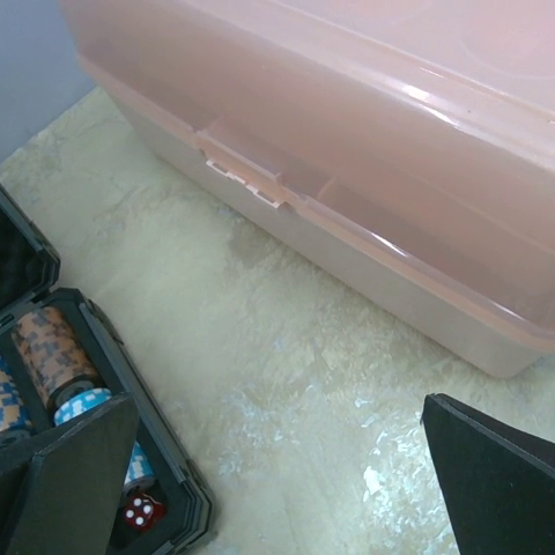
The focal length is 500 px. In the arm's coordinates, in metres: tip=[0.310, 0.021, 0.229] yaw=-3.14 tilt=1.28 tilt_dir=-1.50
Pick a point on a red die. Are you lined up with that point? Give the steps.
Red die: pixel (143, 511)
Spot straight below the gripper: (352, 504)
Offset right in the picture ~ -0.121 m
Offset up in the picture ~ -0.006 m
Picture right, in the arm's axes = (cos(yaw), sin(yaw)) = (cos(-3.14), sin(-3.14)) = (-1.000, -0.002)
Picture up, in the arm's axes = (-sin(yaw), cos(yaw)) = (0.002, -1.000)
Move = offset right * picture right + offset up * picture up = -0.121 * (-1.000, -0.002) + (-0.006) * (0.002, -1.000) = (0.121, 0.006) m
Goal = tip + move = (0.310, 0.021) + (0.121, 0.006) = (0.431, 0.027) m
Distance to move = sqrt(0.121**2 + 0.006**2) = 0.121 m
Lined up (within 0.02 m)? 0.121 >= 0.02, so no
